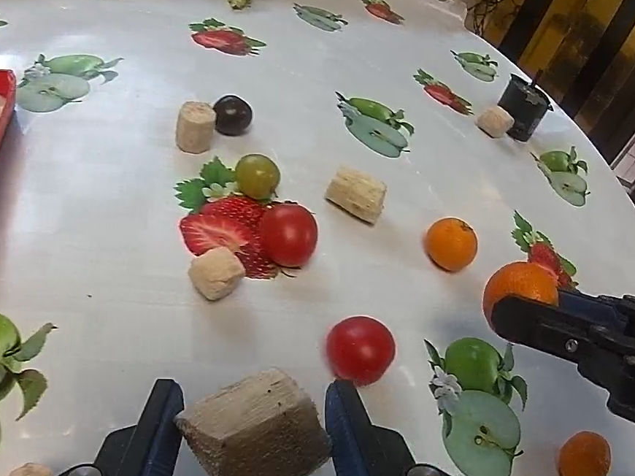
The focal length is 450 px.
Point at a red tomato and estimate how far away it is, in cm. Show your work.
Position in the image: (362, 349)
Opposite edges: (328, 334), (390, 365)
Span in the image = sqrt((390 - 328)^2 + (365 - 334)^2) = 69 px
Actual span: about 3.2 cm
Distance from the camera = focal length * actual span / span in the image = 450 * 3.2 / 69 = 20.9 cm
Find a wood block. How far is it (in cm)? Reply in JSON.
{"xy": [257, 434], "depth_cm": 10.2}
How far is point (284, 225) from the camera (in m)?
0.23
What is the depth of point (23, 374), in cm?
17.4
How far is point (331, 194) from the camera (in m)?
0.28
